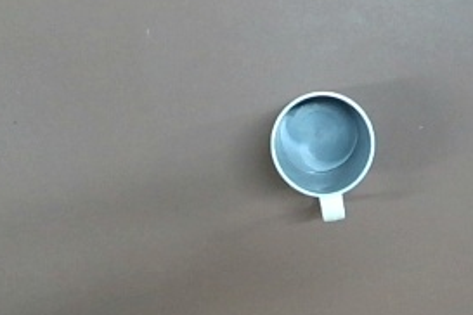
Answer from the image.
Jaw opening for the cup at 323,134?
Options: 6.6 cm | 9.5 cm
9.5 cm
